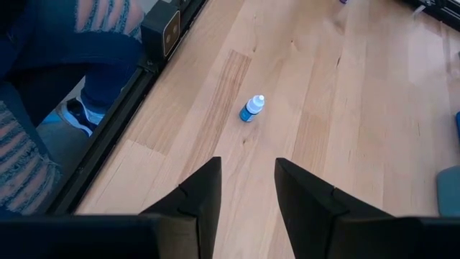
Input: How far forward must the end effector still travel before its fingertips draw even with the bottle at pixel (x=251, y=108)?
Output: Roughly 0.165 meters.
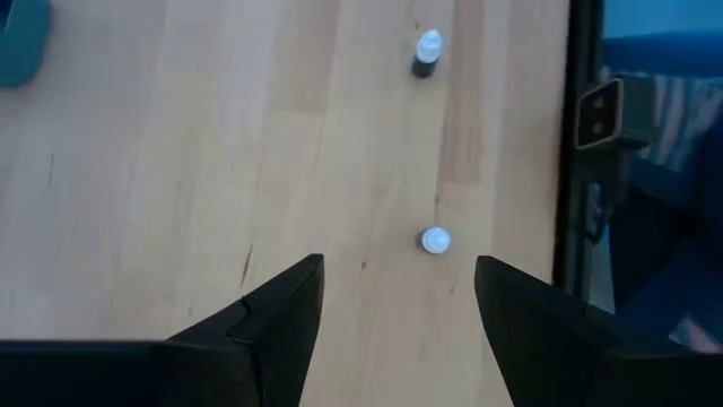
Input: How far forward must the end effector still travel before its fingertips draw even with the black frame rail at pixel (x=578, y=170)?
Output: Roughly 0.180 meters.
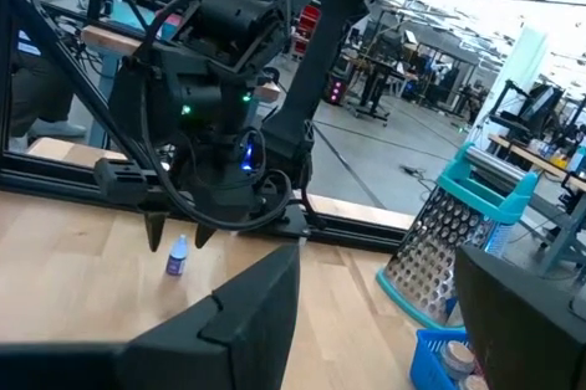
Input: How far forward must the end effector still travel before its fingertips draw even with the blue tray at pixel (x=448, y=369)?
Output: Roughly 0.231 meters.
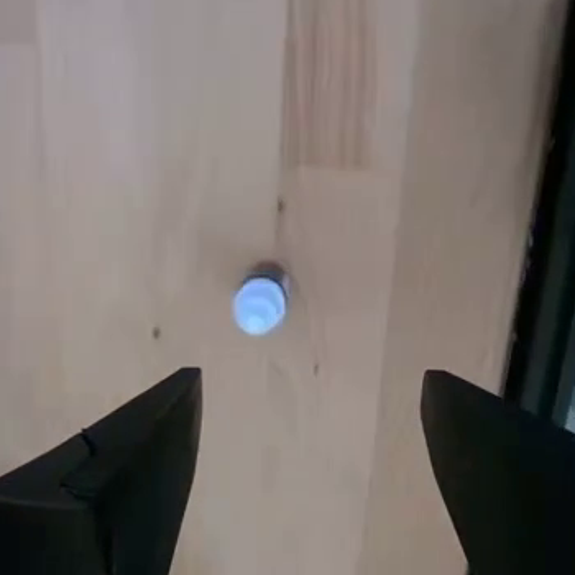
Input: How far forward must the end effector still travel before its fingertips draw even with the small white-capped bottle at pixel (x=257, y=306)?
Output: Roughly 0.073 meters.
